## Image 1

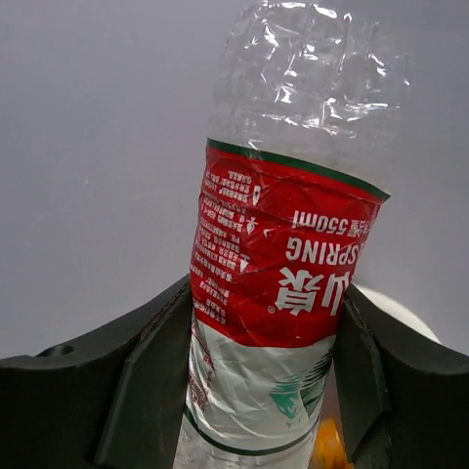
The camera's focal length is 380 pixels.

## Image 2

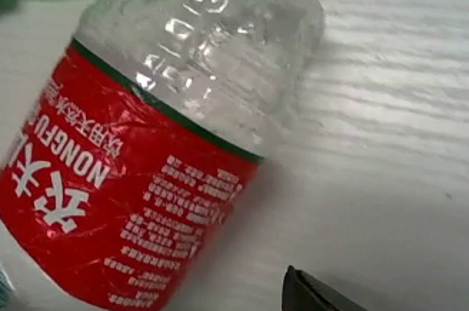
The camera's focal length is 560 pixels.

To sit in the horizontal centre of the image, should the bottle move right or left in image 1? left
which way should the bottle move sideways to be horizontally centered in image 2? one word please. right
